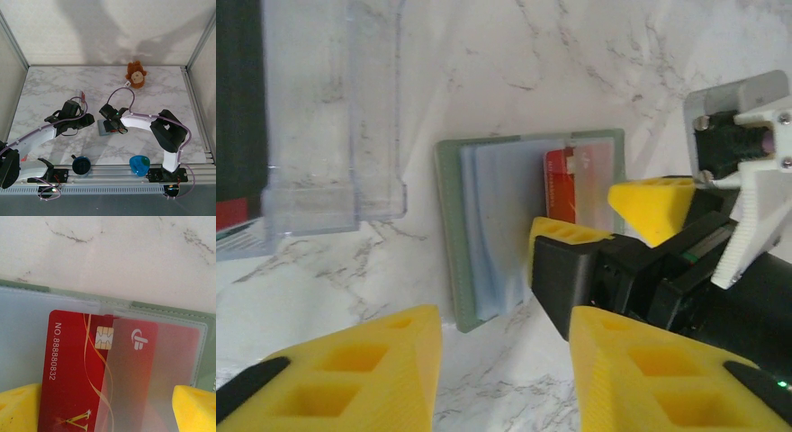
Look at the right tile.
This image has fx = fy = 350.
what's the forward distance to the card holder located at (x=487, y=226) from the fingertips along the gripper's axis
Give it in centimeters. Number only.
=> 10.4
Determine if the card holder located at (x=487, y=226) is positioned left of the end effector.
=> Yes
